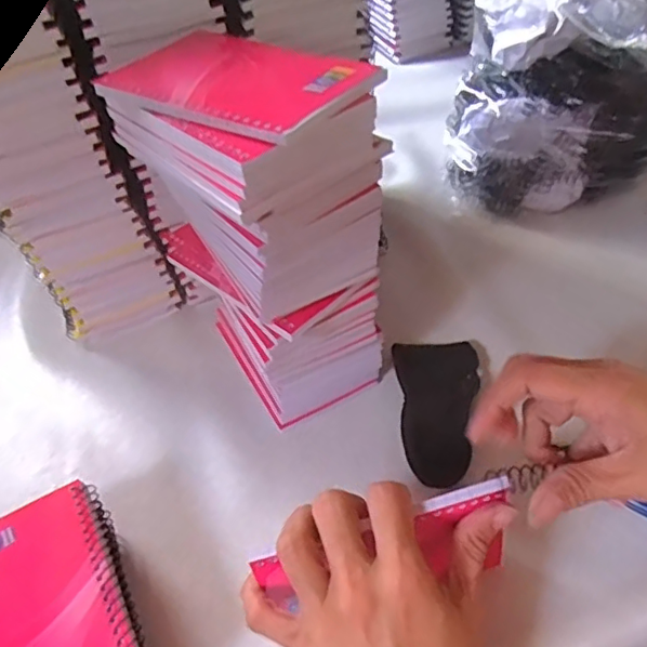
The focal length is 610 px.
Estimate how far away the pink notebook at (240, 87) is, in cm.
30.4
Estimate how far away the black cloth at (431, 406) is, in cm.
42.4
